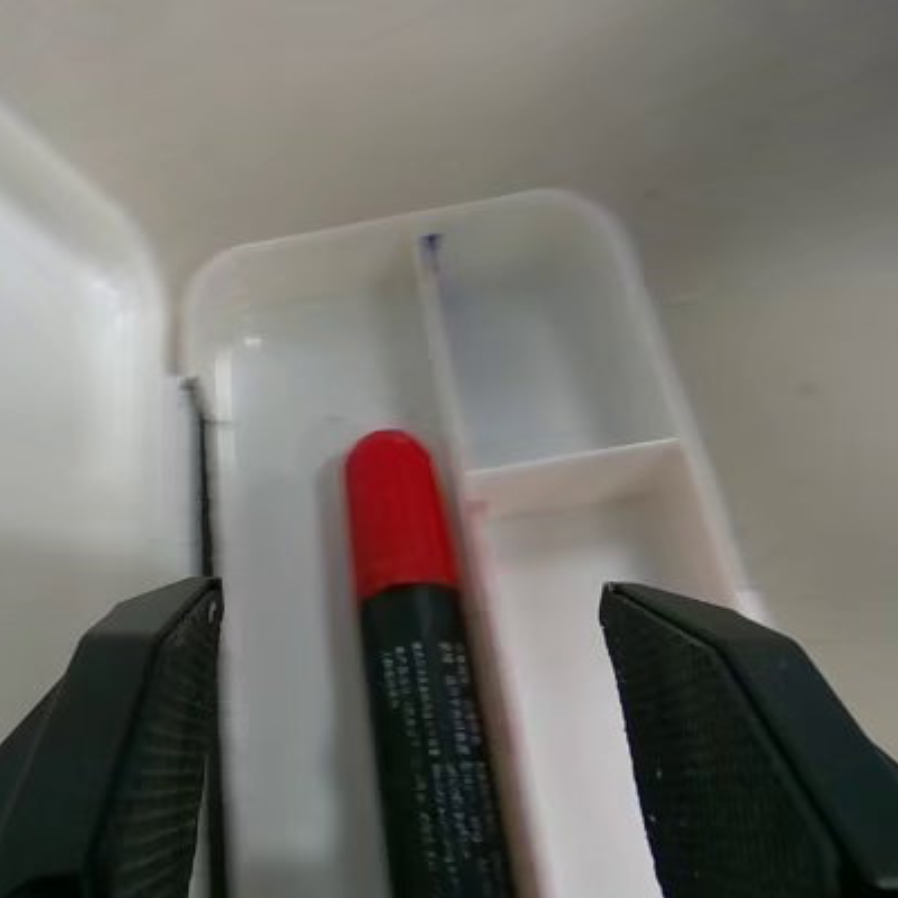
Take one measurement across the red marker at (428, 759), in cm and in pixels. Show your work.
Actual size: about 1.7 cm
Opposite edges: (378, 768), (489, 749)
Size in the image = sqrt((489 - 378)^2 + (768 - 749)^2) = 113 px
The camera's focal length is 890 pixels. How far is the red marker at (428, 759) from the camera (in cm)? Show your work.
Depth = focal length * actual size / size in the image = 890 * 1.7 / 113 = 13.4 cm
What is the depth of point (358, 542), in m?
0.156
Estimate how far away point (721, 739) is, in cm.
7.2
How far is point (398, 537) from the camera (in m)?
0.152
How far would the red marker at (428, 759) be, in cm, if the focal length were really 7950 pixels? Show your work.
Depth = focal length * actual size / size in the image = 7950 * 1.7 / 113 = 119.6 cm
